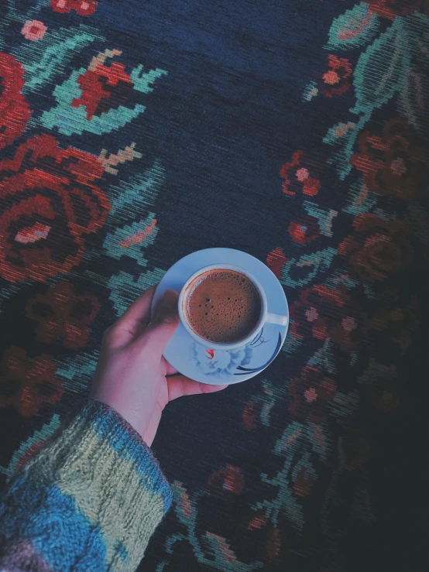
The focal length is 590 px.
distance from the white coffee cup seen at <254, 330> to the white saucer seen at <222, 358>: 0.043 m
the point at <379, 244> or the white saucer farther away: the point at <379, 244>
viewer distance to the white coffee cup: 0.475 m
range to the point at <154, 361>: 0.476 m
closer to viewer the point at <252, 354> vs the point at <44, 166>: the point at <252, 354>
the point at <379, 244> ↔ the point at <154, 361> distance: 0.271 m
